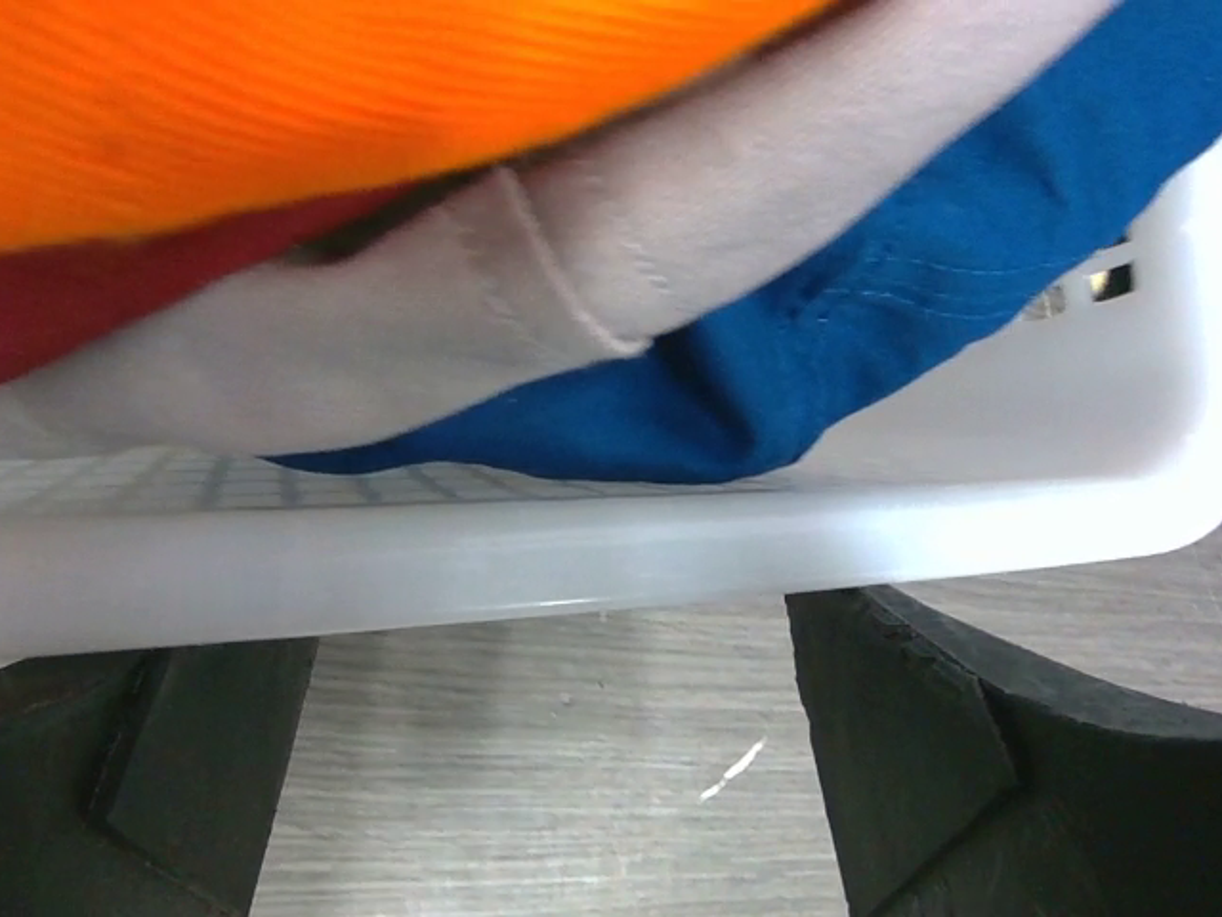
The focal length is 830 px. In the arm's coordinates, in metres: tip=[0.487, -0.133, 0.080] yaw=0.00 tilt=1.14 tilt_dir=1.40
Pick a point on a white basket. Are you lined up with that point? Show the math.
White basket: pixel (1066, 449)
Where the gripper would land, going straight down: (549, 562)
Error right in the image ≈ 0.087 m
Error up in the image ≈ 0.019 m
Image right, in the arm's axes = (cos(yaw), sin(yaw)) = (cos(0.00), sin(0.00)) = (1.000, 0.000)
Image up, in the arm's axes = (-sin(yaw), cos(yaw)) = (0.000, 1.000)
Move = error right × image right + error up × image up = 0.087 × (1.000, 0.000) + 0.019 × (0.000, 1.000) = (0.087, 0.019) m
Goal = tip + move = (0.487, -0.133) + (0.087, 0.019) = (0.574, -0.114) m
Length of the move = √(0.087² + 0.019²) = 0.089 m
Lined up (within 0.02 m)? 0.089 ≥ 0.02, so no
